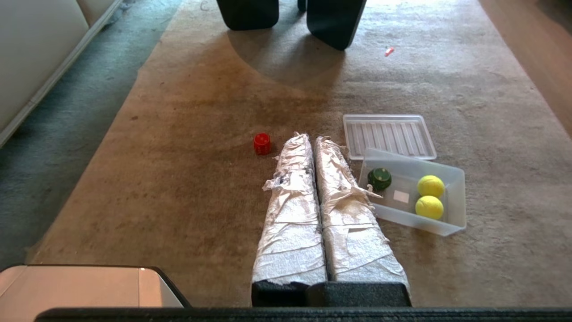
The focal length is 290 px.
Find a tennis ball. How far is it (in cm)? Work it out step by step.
Location: (427, 206)
Edge pixels: (416, 203), (443, 210)
Size in the image = √((443 − 416)² + (210 − 203)²) = 28 px
Actual size ≈ 6.6 cm
Depth = focal length × actual size ÷ size in the image = 290 × 6.6 ÷ 28 = 68.4 cm
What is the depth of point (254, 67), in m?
1.14
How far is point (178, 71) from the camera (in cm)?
112.5
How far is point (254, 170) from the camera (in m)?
0.85
